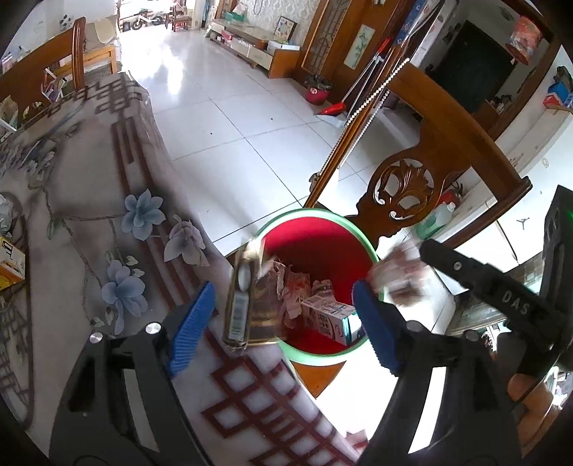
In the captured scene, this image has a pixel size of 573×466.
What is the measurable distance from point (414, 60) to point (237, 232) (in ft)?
9.336

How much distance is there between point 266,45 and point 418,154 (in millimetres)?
2460

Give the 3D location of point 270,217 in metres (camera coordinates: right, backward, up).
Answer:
(-0.074, -1.158, 0.037)

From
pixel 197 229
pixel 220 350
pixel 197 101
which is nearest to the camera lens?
pixel 220 350

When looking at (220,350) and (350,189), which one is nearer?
(220,350)

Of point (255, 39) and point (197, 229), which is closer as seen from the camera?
point (197, 229)

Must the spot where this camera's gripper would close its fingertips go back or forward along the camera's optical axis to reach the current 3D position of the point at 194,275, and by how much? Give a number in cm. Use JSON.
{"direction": "forward", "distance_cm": 7.1}

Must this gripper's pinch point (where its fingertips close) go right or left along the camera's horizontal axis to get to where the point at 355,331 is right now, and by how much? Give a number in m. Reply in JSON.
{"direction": "right", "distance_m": 0.106}

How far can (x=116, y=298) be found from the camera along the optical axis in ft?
0.539

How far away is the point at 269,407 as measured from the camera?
0.501 feet

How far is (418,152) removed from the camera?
0.394 metres

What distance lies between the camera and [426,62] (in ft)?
6.447

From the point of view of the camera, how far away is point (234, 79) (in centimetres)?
186.4

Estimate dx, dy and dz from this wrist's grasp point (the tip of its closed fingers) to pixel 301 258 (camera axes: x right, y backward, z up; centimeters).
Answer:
(3.8, -36.4, -4.2)

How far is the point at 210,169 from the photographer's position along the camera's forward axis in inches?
47.53

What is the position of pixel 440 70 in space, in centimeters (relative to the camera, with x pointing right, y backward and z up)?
(235.9, -207.2, 233.2)

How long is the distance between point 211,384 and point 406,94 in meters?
0.543

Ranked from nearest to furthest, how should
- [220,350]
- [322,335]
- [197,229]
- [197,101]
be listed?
[220,350], [197,229], [322,335], [197,101]

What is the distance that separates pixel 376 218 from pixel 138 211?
51.6cm

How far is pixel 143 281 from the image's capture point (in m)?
0.182

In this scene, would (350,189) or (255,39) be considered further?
(255,39)

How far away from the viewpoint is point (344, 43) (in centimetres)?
151.9

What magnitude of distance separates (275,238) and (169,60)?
2.938 meters

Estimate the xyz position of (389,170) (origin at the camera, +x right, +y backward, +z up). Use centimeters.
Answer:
(23.9, -45.6, 12.4)

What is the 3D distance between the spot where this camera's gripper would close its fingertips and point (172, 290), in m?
0.127

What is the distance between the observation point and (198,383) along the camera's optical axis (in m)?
0.150

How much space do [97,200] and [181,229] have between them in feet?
0.426
